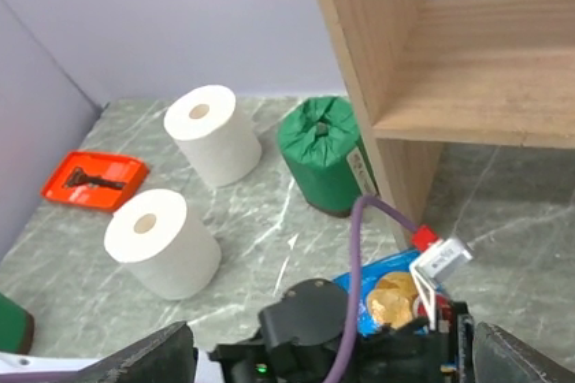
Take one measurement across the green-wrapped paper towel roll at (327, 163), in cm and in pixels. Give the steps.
Actual span ~ 15.5 cm
Edge pixels: (306, 99), (344, 215)
Span in pixels = sqrt((344 - 306)**2 + (215 - 99)**2) = 122 px
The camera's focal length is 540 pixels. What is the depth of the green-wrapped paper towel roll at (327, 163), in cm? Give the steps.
Distance = focal length * actual span / span in pixels = 540 * 15.5 / 122 = 68.6 cm
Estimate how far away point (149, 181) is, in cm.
87.6
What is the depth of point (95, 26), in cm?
87.9
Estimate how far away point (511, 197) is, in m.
0.676
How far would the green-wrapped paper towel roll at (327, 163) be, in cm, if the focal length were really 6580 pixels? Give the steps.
Distance = focal length * actual span / span in pixels = 6580 * 15.5 / 122 = 836.0 cm
